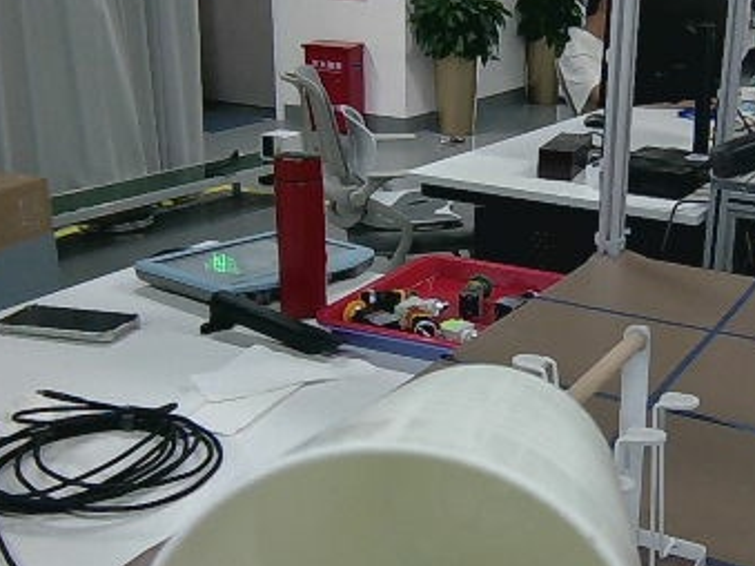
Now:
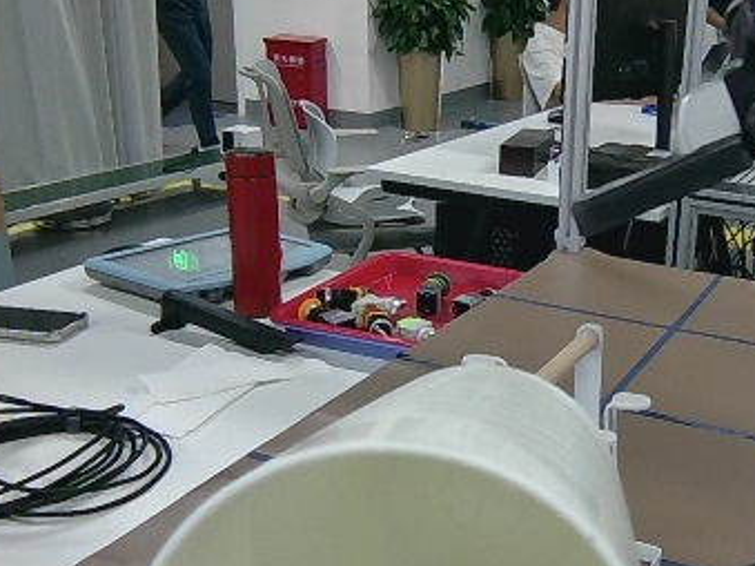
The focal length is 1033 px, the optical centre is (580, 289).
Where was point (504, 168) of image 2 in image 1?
[542, 172]
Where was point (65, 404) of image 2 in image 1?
[119, 402]
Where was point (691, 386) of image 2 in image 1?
[733, 388]
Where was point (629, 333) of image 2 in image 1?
[670, 335]
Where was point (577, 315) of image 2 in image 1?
[619, 317]
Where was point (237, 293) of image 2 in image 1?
[284, 295]
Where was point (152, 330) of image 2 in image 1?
[201, 331]
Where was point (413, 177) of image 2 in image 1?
[453, 181]
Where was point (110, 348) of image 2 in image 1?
[161, 348]
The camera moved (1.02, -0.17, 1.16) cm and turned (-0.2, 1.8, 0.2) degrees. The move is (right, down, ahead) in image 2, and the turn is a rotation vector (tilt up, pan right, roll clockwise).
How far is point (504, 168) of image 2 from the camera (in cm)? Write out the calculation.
Match in image 1: (542, 172)
Lens distortion: small
Corrected for the turn = (542, 172) rotated by (0.2, -1.8, -0.2) degrees = (509, 168)
Shift in x = 509 - 504 = 5 px, too small to triangulate
Estimated depth ≈ 225.9 cm
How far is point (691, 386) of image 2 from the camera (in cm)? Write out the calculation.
Match in image 1: (733, 388)
Lens distortion: small
Corrected for the turn = (733, 388) rotated by (0.2, -1.8, -0.2) degrees = (700, 383)
Shift in x = 700 - 691 = 9 px, too small to triangulate
Estimated depth ≈ 108.1 cm
